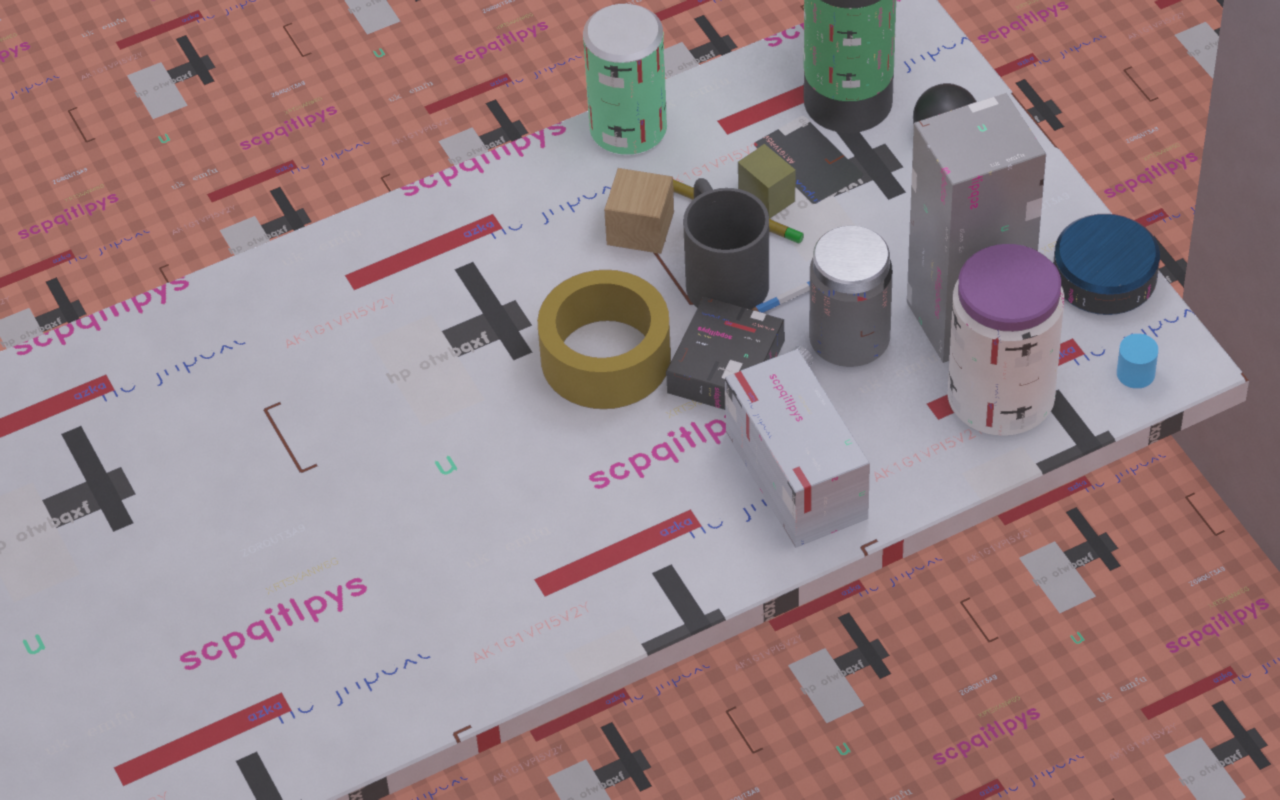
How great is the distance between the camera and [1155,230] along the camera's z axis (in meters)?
4.00

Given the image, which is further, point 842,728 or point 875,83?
point 842,728

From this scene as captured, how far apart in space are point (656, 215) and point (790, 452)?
284 mm

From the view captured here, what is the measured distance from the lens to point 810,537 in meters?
2.65

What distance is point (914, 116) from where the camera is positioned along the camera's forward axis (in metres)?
2.87

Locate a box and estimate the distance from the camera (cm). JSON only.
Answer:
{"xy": [721, 349], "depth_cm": 273.4}

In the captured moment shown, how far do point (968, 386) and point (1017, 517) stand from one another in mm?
1103

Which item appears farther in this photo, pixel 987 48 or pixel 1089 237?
pixel 987 48

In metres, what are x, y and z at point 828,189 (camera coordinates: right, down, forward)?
(0.157, -0.176, 2.871)

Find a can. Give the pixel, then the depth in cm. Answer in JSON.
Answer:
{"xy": [625, 79], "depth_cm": 282.5}

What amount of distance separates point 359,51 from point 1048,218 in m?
1.56

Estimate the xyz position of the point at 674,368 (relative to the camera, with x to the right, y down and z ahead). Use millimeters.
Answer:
(27, -25, 2723)

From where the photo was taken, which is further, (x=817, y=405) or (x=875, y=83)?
(x=875, y=83)

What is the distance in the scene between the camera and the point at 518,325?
2794mm

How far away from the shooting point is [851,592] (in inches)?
145.73

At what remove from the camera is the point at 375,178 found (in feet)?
13.42

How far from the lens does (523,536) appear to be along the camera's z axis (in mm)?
2665

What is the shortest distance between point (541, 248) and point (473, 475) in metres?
0.24

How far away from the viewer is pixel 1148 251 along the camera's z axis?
2.77 m
